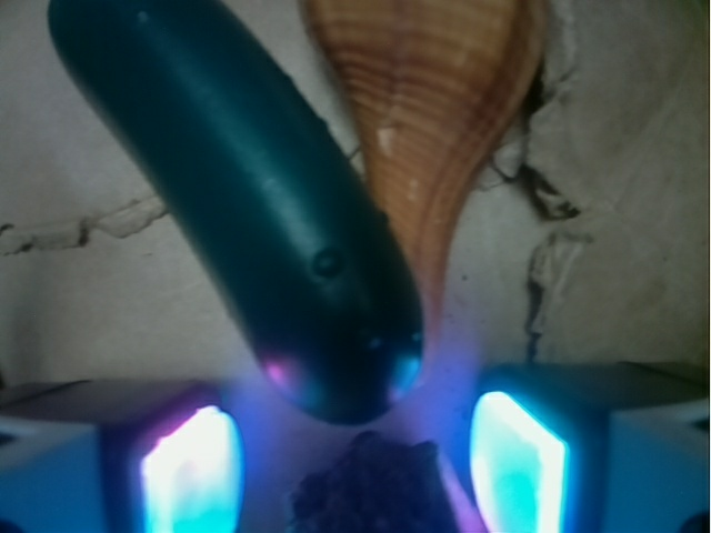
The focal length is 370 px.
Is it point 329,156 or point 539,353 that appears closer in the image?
point 329,156

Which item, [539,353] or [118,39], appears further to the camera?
[539,353]

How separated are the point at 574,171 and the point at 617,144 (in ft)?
0.03

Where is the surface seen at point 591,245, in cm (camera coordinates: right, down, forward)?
(4.4, -0.5, 6.1)

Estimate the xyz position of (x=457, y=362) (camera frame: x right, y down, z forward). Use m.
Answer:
(0.020, 0.015, 0.061)

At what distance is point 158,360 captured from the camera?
58mm

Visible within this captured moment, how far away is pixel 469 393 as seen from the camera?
0.06 metres

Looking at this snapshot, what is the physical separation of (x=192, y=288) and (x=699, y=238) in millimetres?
93

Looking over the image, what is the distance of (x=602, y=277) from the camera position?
6.1cm

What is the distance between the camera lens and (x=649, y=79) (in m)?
0.06

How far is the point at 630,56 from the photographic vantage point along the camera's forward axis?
0.198 feet

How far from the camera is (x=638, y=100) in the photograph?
0.06m

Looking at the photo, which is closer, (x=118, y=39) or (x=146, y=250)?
(x=118, y=39)

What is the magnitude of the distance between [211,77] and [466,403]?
60mm

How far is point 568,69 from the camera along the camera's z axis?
0.06 m

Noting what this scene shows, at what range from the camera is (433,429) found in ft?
0.20

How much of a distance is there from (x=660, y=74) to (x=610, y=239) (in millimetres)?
34

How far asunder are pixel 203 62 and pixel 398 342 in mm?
37

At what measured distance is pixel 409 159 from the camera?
46 millimetres

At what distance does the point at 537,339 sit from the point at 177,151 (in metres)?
0.06

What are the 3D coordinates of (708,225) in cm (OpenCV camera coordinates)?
(7.1, -0.9, 6.3)
